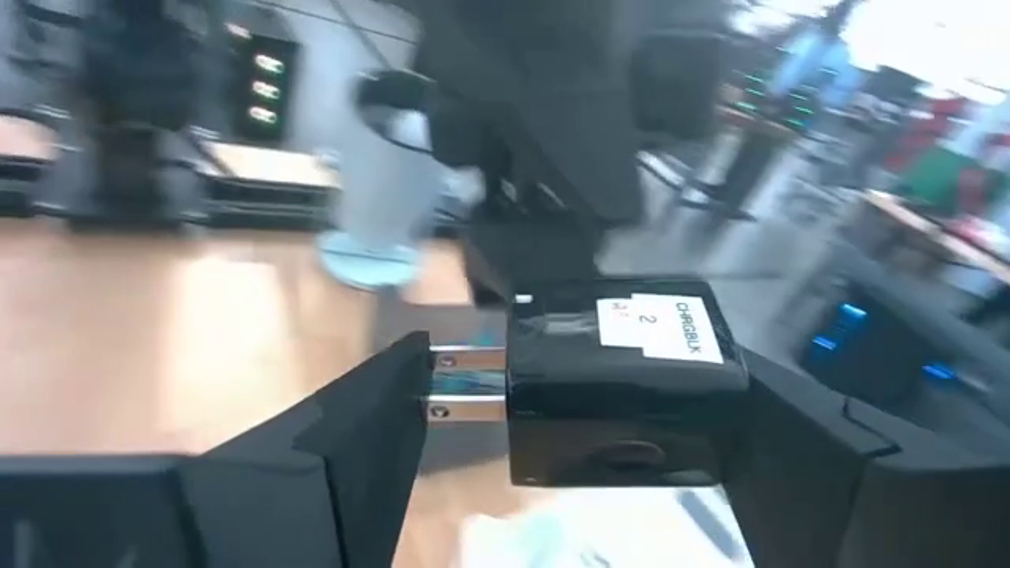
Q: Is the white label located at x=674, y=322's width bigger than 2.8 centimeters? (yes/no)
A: no
